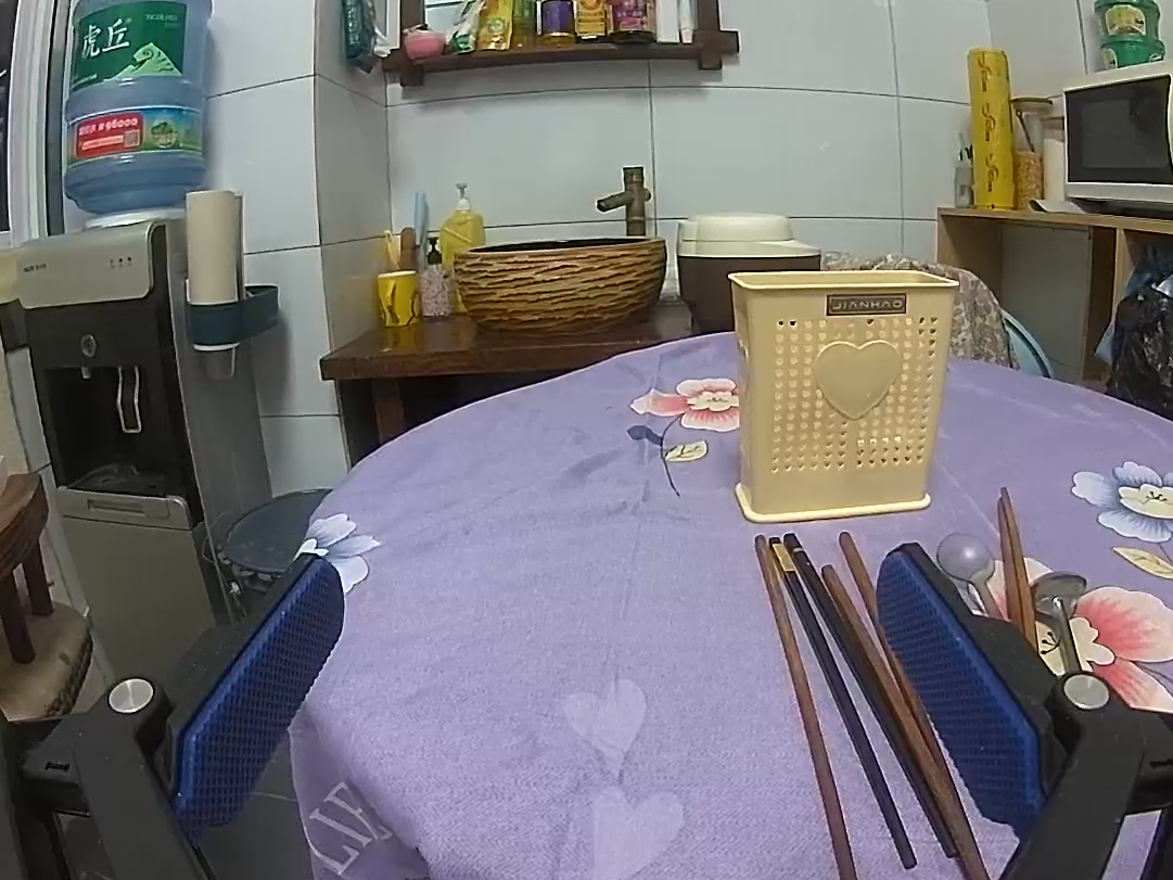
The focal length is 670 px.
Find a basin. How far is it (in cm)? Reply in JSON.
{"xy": [562, 284], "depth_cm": 103.8}
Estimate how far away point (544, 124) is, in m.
1.391
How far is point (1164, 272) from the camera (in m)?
0.768
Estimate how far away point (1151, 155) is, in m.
0.794
